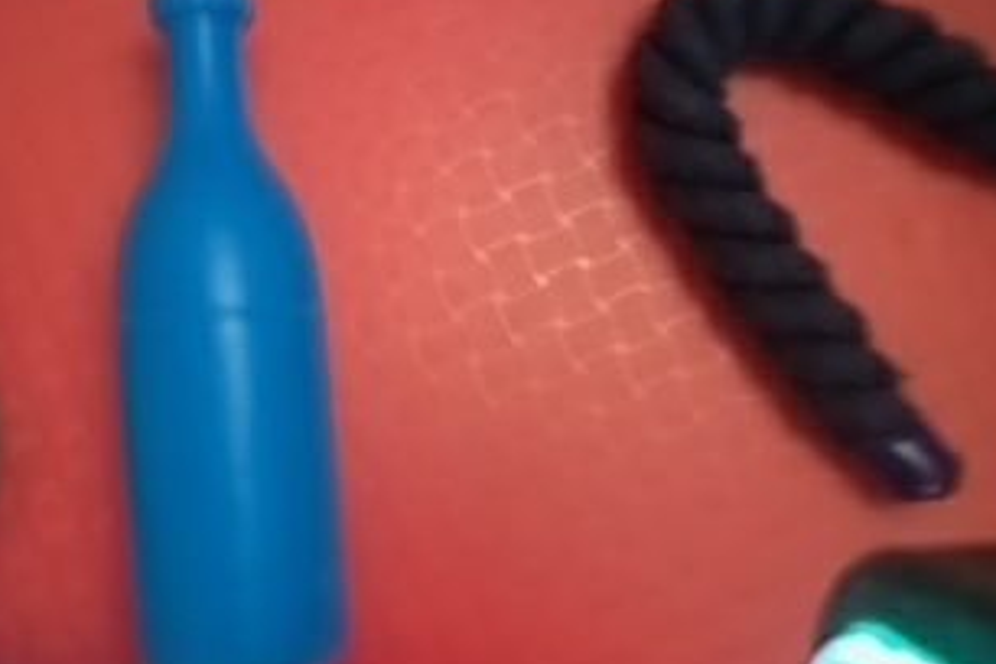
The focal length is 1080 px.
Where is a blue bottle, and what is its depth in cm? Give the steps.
Pixel: (229, 401)
Endpoints: (121, 338), (322, 323)
Size in the image = sqrt((322 - 121)**2 + (338 - 323)**2) = 202 px
Physical size ~ 3.0 cm
Depth = focal length * physical size / size in the image = 1080 * 3.0 / 202 = 16.0 cm
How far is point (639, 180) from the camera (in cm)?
18.5
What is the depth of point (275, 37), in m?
0.183
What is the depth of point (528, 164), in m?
0.184
